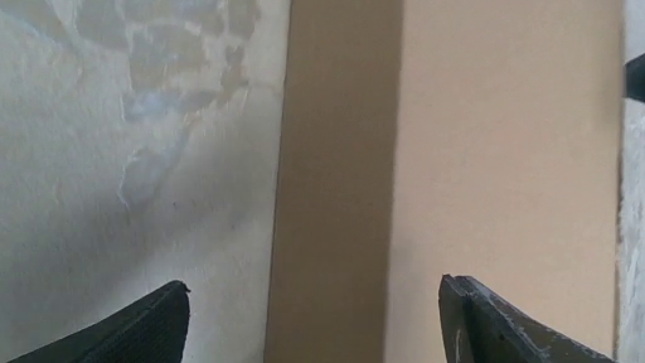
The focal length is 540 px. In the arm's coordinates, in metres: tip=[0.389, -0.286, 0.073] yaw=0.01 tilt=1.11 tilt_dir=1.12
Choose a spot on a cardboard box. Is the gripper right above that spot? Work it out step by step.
Cardboard box: at (451, 146)
Spot straight below the gripper: (216, 276)
Error right in the picture ≈ 0.056 m
Error up in the picture ≈ 0.045 m
Picture right, in the arm's axes = (cos(yaw), sin(yaw)) = (cos(0.01), sin(0.01)) = (1.000, 0.010)
Picture up, in the arm's axes = (-sin(yaw), cos(yaw)) = (-0.010, 1.000)
Move = error right * picture right + error up * picture up = 0.056 * (1.000, 0.010) + 0.045 * (-0.010, 1.000) = (0.056, 0.046) m
Target = tip + move = (0.389, -0.286) + (0.056, 0.046) = (0.445, -0.240) m
Distance to move = sqrt(0.056^2 + 0.046^2) = 0.072 m
Lined up (within 0.02 m)? 0.072 >= 0.02, so no
